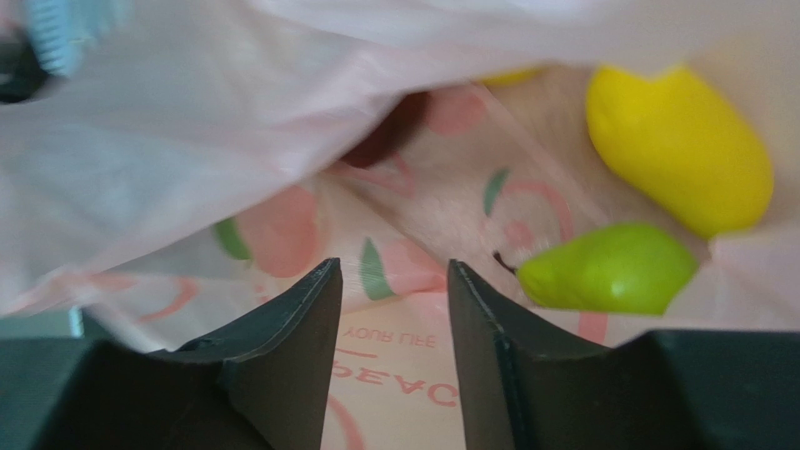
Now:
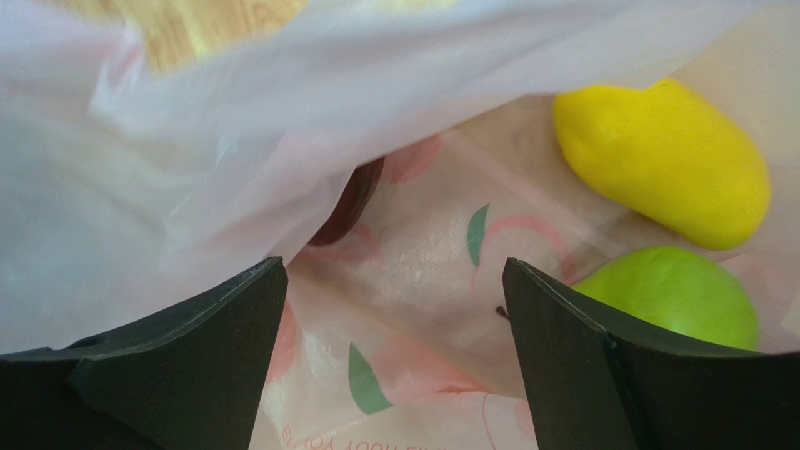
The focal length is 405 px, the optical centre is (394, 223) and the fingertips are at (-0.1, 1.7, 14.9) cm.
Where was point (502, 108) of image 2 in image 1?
[543, 83]
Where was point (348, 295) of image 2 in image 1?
[379, 214]
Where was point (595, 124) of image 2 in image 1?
[620, 105]
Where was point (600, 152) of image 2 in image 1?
[619, 130]
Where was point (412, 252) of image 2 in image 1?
[439, 193]
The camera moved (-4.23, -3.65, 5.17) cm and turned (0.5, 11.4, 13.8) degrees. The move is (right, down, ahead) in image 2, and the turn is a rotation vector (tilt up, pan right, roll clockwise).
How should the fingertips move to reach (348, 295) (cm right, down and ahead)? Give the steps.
Match in image 1: (379, 214)
Lens distortion: small
With the camera's turn undone = (379, 214) rotated by (-0.5, -11.4, -13.8) degrees = (296, 231)
Shift in y = 231 - 295 = -64 px
Pixels from centre = 231 - 223 = 8 px
Depth = (focal length * move down - pixels from centre * move ahead) / shift = (405 * (-3.65) - 8 * 5.17) / (-64) = (-1478.25 - 41.36) / (-64) = -1519.61 / (-64) = 23.7 cm
Right of the camera = (x - centre x) * depth / focal length = (348 - 394) * 23.7 / 405 = -2.7 cm
Down from the camera = (y - centre y) * depth / focal length = (295 - 223) * 23.7 / 405 = 4.2 cm
From the fingertips = (right, down, depth) - fingertips = (-2.7, 4.2, 23.7) - (-0.1, 1.7, 14.9) = (-2.6, 2.5, 8.8) cm
Would closing now pinch that exact spot? no
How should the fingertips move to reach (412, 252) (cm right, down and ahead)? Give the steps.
Match in image 1: (439, 193)
Lens distortion: small
With the camera's turn undone = (439, 193) rotated by (-0.5, -11.4, -13.8) degrees = (351, 196)
Shift in x = 351 - 412 = -61 px
Pixels from centre = 351 - 394 = -43 px
Depth = (focal length * move right - pixels from centre * move ahead) / shift = (405 * (-4.23) - (-43) * 5.17) / (-61) = (-1713.15 - (-222.31)) / (-61) = -1490.84 / (-61) = 24.4 cm
Right of the camera = (x - centre x) * depth / focal length = (412 - 394) * 24.4 / 405 = 1.1 cm
Down from the camera = (y - centre y) * depth / focal length = (252 - 223) * 24.4 / 405 = 1.7 cm
From the fingertips = (right, down, depth) - fingertips = (1.1, 1.7, 24.4) - (-0.1, 1.7, 14.9) = (1.2, 0.0, 9.5) cm
Would closing now pinch that exact spot? no
